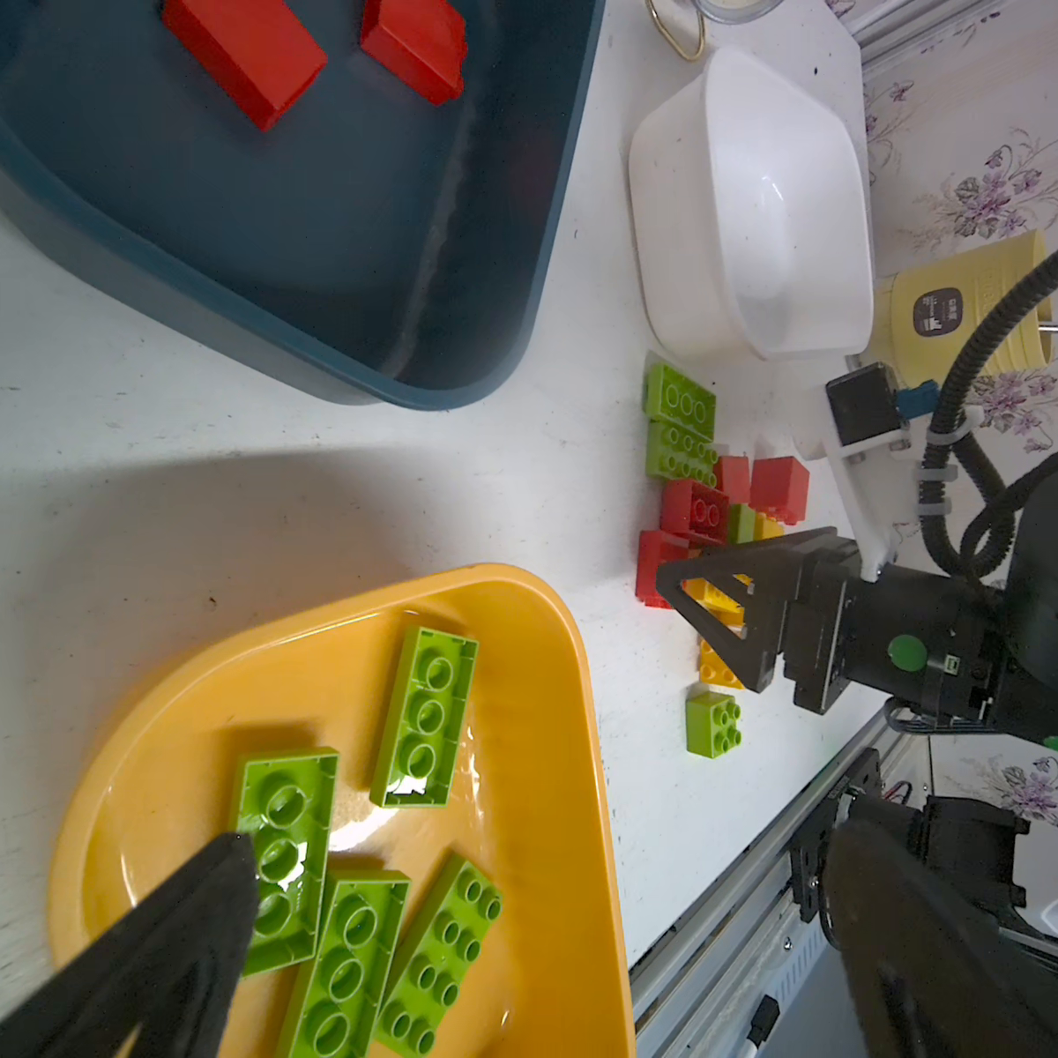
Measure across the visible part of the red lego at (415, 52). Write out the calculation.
True span ≈ 4.1 cm
Edges: (367, 52), (465, 52)
Apparent span = 465 − 367 = 98 px
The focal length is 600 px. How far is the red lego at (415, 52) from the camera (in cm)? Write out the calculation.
Depth = focal length × true span / apparent span = 600 × 4.1 / 98 = 25.1 cm
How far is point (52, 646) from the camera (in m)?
0.171
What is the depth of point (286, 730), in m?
0.212
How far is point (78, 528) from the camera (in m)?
0.175
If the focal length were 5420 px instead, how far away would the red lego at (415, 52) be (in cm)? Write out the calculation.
Depth = focal length × true span / apparent span = 5420 × 4.1 / 98 = 226.8 cm
